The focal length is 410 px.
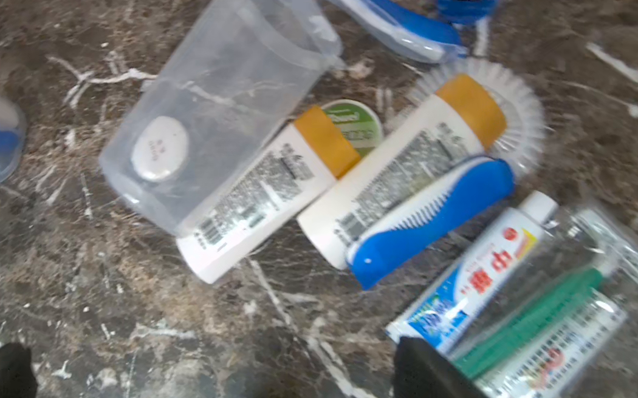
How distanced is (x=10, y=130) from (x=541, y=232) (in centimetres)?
35.1

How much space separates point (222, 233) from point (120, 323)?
0.102 meters

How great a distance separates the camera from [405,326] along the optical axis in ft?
0.855

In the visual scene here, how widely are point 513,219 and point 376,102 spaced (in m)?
0.095

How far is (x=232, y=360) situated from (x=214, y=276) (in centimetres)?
5.0

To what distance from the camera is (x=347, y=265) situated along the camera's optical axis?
10.06 inches

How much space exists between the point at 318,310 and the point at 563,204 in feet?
0.475

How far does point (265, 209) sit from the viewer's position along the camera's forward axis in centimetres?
24.4

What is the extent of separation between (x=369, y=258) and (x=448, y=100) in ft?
0.298

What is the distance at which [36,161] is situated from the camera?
284mm

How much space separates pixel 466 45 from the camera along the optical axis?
0.916 feet

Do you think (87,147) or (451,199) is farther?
(87,147)

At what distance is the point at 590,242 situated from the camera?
10.21 inches

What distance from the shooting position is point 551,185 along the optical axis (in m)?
0.269

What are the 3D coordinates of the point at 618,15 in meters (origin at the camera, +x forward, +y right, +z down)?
(0.275, 0.168, -0.102)

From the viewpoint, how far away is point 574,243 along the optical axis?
0.259 m

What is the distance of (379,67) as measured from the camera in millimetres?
281

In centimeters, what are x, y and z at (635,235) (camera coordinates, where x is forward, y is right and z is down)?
(26.1, 15.5, 1.4)

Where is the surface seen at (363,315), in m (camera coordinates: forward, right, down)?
(0.267, 0.022, 0.062)
